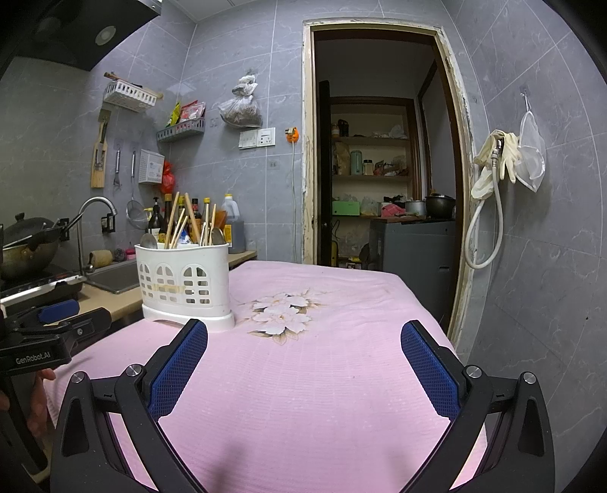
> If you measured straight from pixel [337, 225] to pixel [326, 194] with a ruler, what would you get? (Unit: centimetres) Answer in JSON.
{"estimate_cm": 54.3}
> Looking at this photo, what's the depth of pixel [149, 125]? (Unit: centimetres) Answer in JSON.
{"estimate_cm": 85.7}
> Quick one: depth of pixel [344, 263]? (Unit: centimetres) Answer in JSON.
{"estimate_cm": 208.9}
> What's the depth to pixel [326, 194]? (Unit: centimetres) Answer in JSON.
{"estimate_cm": 172.9}
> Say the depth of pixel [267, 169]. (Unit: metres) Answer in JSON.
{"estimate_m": 0.947}
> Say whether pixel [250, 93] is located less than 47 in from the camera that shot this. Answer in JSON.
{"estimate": true}
